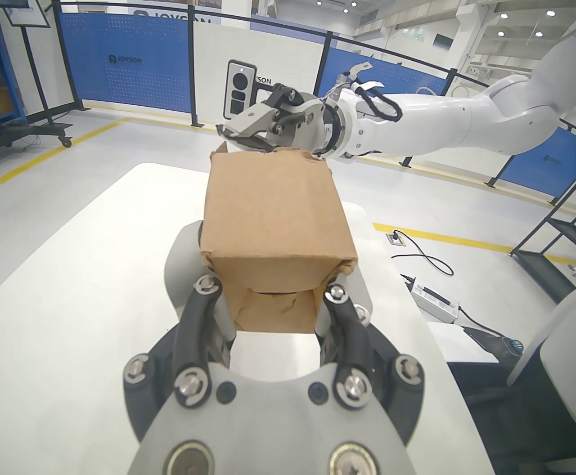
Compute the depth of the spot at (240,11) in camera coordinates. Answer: 8.9 ft
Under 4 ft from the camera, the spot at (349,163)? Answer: nope
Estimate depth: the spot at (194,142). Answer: 7.6 ft
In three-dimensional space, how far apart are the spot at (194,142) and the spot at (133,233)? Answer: 7.6 ft
